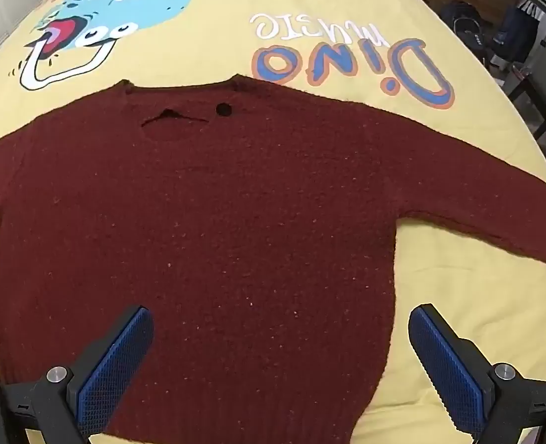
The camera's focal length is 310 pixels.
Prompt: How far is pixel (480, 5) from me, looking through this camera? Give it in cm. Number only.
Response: 112.4

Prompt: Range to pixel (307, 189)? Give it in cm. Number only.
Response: 32.2

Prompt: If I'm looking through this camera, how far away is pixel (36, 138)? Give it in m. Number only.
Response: 0.339

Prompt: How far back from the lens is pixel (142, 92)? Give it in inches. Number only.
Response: 15.4

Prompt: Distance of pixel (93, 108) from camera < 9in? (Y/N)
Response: N.

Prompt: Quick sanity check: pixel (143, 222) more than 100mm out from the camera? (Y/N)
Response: Y.

